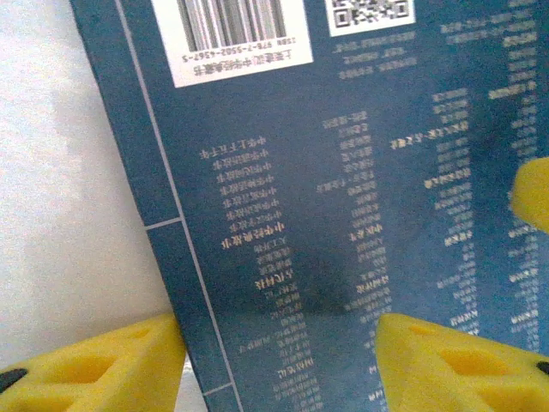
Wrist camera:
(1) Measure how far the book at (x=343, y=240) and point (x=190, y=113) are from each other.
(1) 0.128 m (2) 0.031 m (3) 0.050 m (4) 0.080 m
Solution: 3
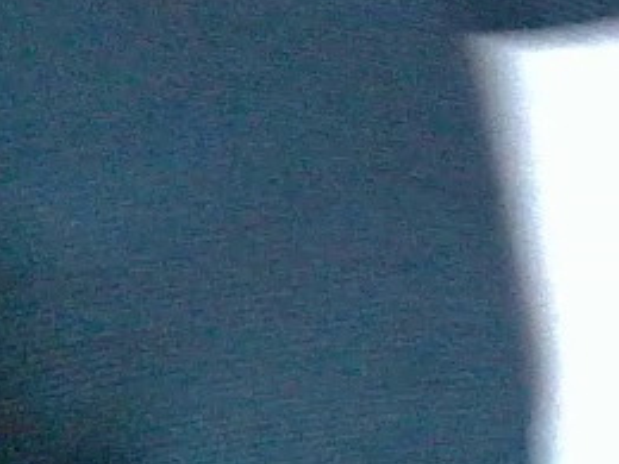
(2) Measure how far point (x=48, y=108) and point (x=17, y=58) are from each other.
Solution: 0.008 m.
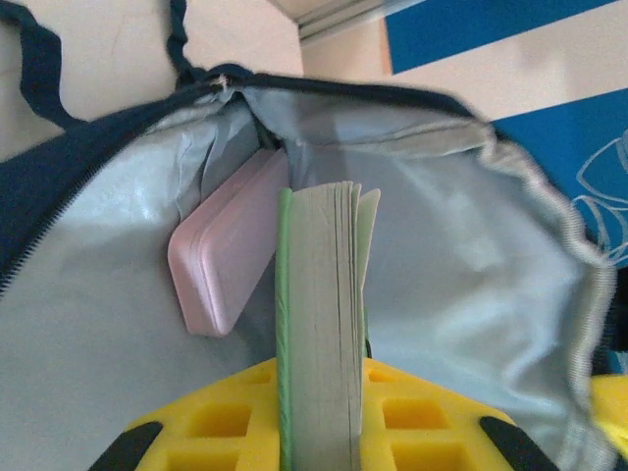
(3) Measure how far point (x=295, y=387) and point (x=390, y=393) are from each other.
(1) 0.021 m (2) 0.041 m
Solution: 1
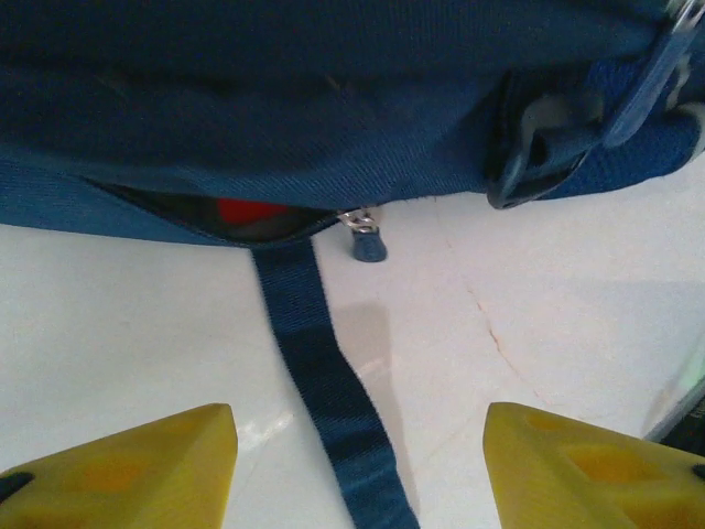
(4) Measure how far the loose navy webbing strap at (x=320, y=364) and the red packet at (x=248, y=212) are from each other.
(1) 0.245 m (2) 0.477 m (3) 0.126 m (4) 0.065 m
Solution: 4
